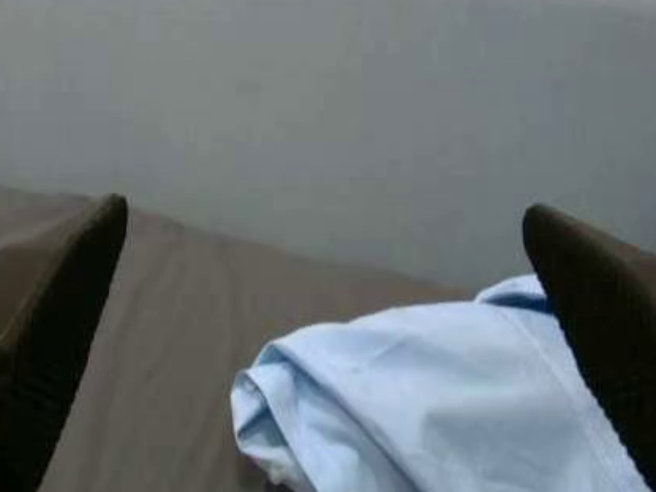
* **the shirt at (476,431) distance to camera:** 15.3 in.
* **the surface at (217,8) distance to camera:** 30.4 in.
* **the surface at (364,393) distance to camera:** 15.7 in.
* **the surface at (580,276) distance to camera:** 4.5 in.
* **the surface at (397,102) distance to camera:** 30.6 in.
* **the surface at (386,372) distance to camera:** 16.1 in.
